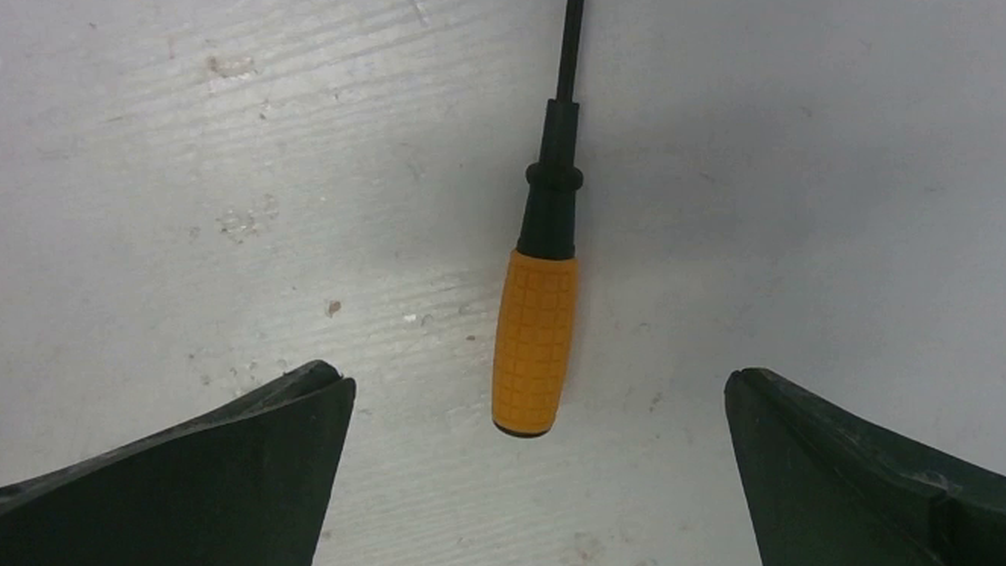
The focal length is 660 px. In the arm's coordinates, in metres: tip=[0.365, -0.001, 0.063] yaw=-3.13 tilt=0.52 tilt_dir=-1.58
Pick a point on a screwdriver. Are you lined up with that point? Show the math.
Screwdriver: pixel (537, 299)
Spot straight below the gripper: (535, 312)
Error right in the image ≈ 0.000 m
Error up in the image ≈ 0.003 m
Image right, in the arm's axes = (cos(yaw), sin(yaw)) = (cos(-3.13), sin(-3.13)) = (-1.000, -0.012)
Image up, in the arm's axes = (-sin(yaw), cos(yaw)) = (0.012, -1.000)
Move = error right × image right + error up × image up = 0.000 × (-1.000, -0.012) + 0.003 × (0.012, -1.000) = (0.000, -0.003) m
New position = tip + move = (0.365, -0.001) + (0.000, -0.003) = (0.365, -0.004) m
Length of the move = √(0.000² + (-0.003)²) = 0.003 m
Lined up (within 0.02 m)? 0.003 < 0.02, so yes
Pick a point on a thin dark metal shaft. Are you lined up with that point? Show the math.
Thin dark metal shaft: pixel (565, 91)
Spot straight below the gripper: (535, 312)
Error right in the image ≈ 0.008 m
Error up in the image ≈ 0.058 m
Image right, in the arm's axes = (cos(yaw), sin(yaw)) = (cos(-3.13), sin(-3.13)) = (-1.000, -0.012)
Image up, in the arm's axes = (-sin(yaw), cos(yaw)) = (0.012, -1.000)
Move = error right × image right + error up × image up = 0.008 × (-1.000, -0.012) + 0.058 × (0.012, -1.000) = (-0.007, -0.058) m
New position = tip + move = (0.365, -0.001) + (-0.007, -0.058) = (0.358, -0.059) m
Length of the move = √((-0.007)² + (-0.058)²) = 0.058 m
Lined up (within 0.02 m)? 0.058 ≥ 0.02, so no
